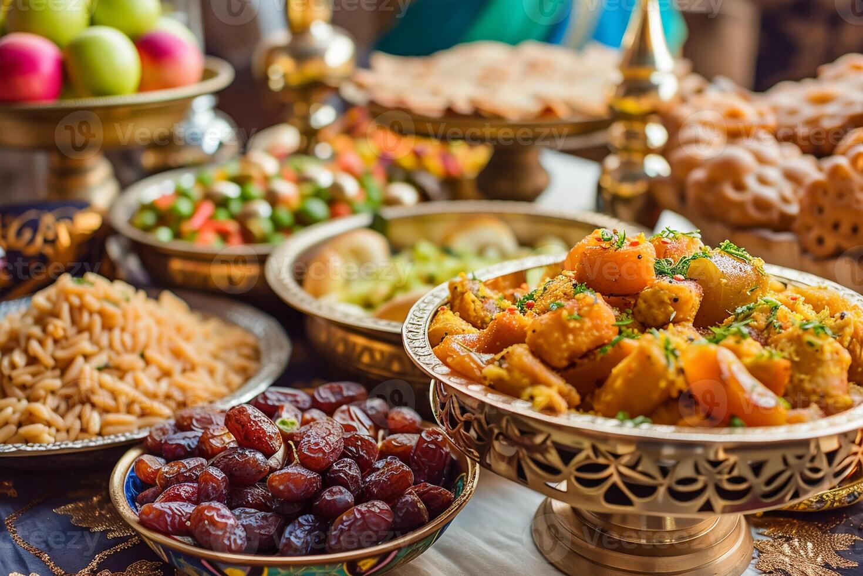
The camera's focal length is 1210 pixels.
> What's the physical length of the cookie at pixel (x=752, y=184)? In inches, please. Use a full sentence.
The longest measurement of the cookie at pixel (x=752, y=184) is around 4.1 inches.
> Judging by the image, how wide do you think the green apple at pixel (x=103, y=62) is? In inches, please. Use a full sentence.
A grasp on the green apple at pixel (x=103, y=62) requires a jaw opening of about 2.8 inches.
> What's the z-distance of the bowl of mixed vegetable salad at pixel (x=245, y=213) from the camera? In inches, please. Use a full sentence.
The bowl of mixed vegetable salad at pixel (x=245, y=213) is at a depth of 42.6 inches.
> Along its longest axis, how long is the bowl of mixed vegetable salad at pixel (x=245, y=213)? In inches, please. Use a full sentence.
Measured end to end, the bowl of mixed vegetable salad at pixel (x=245, y=213) is approximately 10.6 inches.
